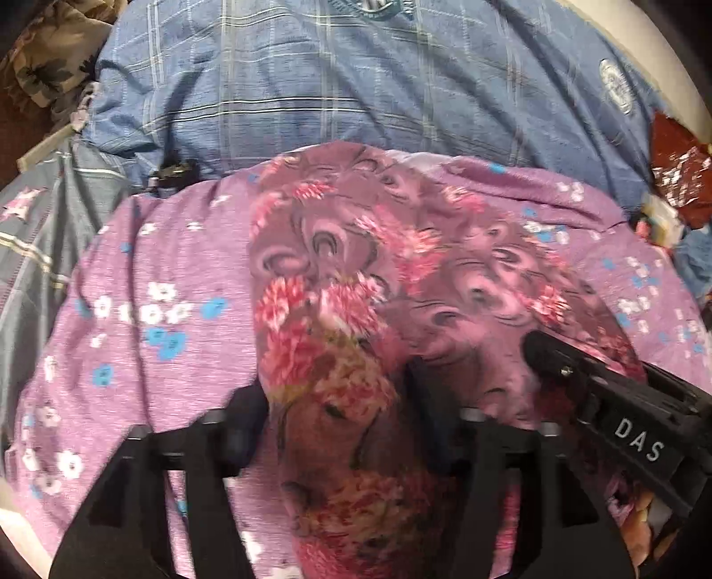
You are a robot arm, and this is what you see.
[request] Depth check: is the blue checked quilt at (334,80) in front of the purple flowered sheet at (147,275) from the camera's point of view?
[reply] No.
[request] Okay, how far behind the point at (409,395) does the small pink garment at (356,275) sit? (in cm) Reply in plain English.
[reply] The range offset of the small pink garment at (356,275) beyond the point at (409,395) is 2.5 cm.
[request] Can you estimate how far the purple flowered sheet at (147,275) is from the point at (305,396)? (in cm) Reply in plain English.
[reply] The point at (305,396) and the purple flowered sheet at (147,275) are 19.7 cm apart.
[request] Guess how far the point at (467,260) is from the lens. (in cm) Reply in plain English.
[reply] The depth at the point at (467,260) is 14.0 cm.
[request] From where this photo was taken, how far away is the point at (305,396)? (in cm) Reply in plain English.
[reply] The camera sees the point at (305,396) at a depth of 9.0 cm.
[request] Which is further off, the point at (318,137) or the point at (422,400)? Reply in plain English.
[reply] Between the point at (422,400) and the point at (318,137), the one that lies farther from the camera is the point at (318,137).
